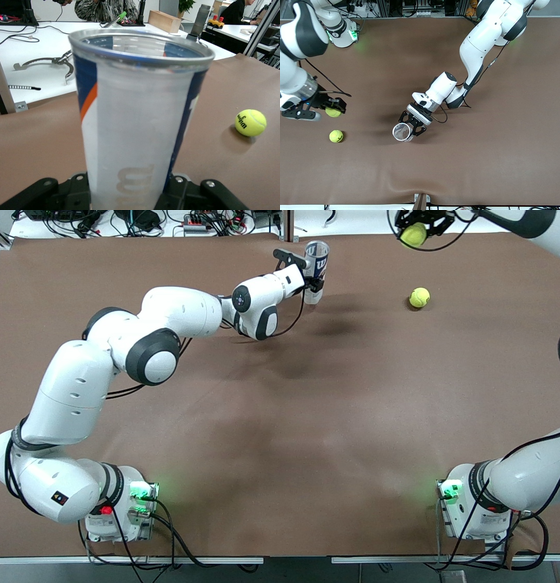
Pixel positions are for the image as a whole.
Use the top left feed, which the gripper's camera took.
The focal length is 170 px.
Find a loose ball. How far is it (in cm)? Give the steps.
Location: (250, 123)
Opposite edges: (249, 136), (252, 109)
Apparent size = sqrt((252 - 249)^2 + (136 - 109)^2) = 27 px
Physical size ≈ 6.6 cm
Depth = focal length * physical size / apparent size = 170 * 6.6 / 27 = 41.6 cm
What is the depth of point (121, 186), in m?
0.09
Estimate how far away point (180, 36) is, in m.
1.16
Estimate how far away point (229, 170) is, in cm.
33.6
